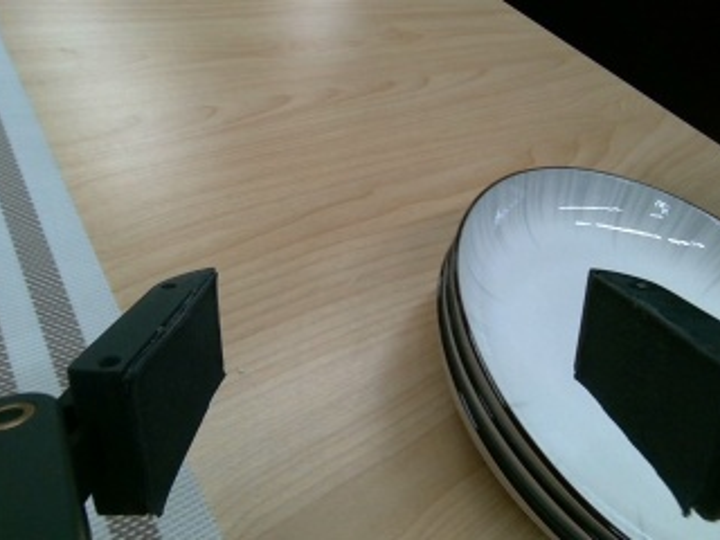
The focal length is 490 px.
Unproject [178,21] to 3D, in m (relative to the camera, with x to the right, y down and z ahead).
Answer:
(-0.126, -0.173, 0.338)

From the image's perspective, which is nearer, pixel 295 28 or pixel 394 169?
pixel 394 169

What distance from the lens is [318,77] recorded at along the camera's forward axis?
1.083ft

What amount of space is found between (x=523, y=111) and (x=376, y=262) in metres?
0.21

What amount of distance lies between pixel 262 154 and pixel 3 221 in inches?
4.81

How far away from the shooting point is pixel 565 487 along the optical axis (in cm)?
12.6

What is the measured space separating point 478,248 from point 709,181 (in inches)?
11.05

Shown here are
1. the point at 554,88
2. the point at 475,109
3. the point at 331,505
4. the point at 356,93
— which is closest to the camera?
the point at 331,505

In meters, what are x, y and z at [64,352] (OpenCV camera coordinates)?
(-0.103, 0.029, 0.168)

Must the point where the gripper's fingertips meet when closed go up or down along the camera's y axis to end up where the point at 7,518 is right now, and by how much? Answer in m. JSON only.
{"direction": "down", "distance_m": 0.016}

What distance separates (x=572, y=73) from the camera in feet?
1.44

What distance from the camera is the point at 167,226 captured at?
216mm

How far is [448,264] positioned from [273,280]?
7.6 cm

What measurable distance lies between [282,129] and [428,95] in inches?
4.87

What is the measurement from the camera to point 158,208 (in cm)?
22.2

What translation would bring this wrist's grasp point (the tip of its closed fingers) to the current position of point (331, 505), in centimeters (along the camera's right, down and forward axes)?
(-1.8, 6.8, 4.3)

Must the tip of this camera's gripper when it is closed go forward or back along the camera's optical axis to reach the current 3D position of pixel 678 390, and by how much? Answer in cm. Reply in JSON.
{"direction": "back", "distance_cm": 4.1}

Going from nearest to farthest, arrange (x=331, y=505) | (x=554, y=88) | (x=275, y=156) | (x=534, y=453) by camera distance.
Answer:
1. (x=534, y=453)
2. (x=331, y=505)
3. (x=275, y=156)
4. (x=554, y=88)

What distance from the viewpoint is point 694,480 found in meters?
0.07

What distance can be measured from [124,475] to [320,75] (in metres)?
0.31

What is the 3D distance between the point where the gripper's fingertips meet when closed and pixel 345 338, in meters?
0.09

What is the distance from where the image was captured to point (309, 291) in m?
0.21

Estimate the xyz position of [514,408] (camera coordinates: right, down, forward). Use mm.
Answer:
(43, 39, 136)

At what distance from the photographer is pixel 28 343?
6.59 inches

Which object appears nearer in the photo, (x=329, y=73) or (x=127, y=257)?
(x=127, y=257)

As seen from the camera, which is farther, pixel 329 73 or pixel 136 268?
pixel 329 73

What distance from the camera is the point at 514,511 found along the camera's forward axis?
0.554ft
